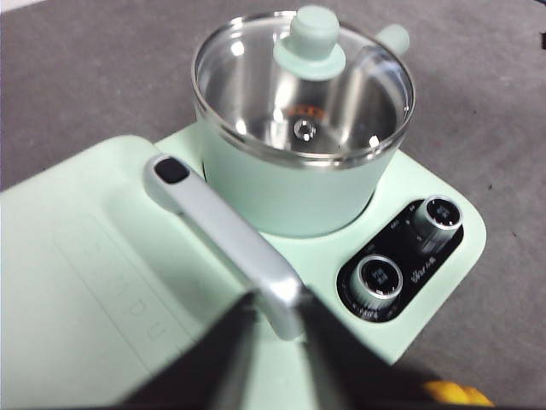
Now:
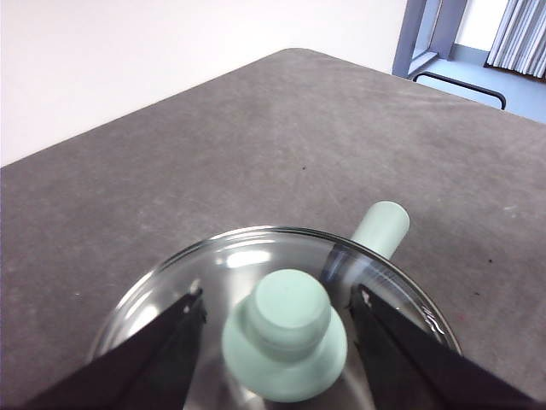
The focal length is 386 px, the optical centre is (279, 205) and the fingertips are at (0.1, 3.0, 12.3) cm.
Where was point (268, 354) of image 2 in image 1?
[300, 55]
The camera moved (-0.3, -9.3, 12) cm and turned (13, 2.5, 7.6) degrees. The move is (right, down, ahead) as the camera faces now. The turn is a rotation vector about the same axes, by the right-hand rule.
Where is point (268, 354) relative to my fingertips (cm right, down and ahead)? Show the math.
Same point in image 1: (300, 55)
Lens distortion: small
Without the rotation = (300, 55) rotated by (-13, -2.5, -7.6) degrees = (269, 149)
Shift in y = 149 - 354 = -205 px
Pixels from centre = 149 - 205 = -56 px
Depth = (focal length * move down - pixels from centre * move ahead) / shift = (386 * (-9.3) - (-56) * 12) / (-205) = (-3589.8 - (-672)) / (-205) = -2917.8 / (-205) = 14.2 cm
Right of the camera = (x - centre x) * depth / focal length = (268 - 279) * 14.2 / 386 = -0.4 cm
Down from the camera = (y - centre y) * depth / focal length = (354 - 205) * 14.2 / 386 = 5.5 cm
From the fingertips = (right, down, depth) - fingertips = (-0.4, 5.5, 14.2) - (0.1, 3.0, 12.3) = (-0.5, 2.5, 1.9) cm
If I closed now, would that point be between the fingertips? no
